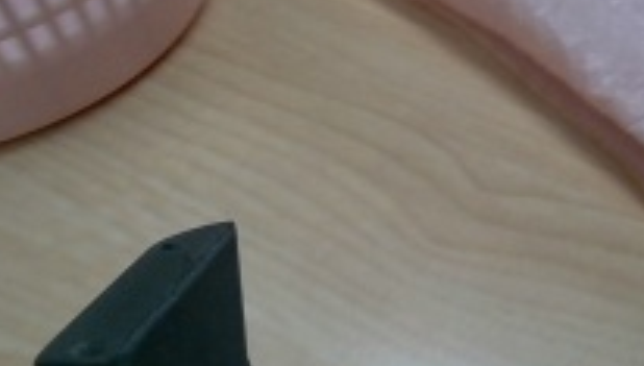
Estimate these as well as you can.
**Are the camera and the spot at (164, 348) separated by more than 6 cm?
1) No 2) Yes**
2

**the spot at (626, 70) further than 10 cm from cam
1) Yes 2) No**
1

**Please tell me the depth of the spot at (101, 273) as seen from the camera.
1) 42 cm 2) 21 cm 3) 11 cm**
2

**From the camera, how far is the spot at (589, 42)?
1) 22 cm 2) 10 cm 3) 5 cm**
1

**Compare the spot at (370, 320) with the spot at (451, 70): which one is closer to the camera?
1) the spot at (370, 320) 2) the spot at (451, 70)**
1

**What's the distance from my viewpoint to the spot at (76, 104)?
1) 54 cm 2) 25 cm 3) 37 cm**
2

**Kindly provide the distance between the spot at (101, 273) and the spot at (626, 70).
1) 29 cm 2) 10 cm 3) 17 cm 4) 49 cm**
3

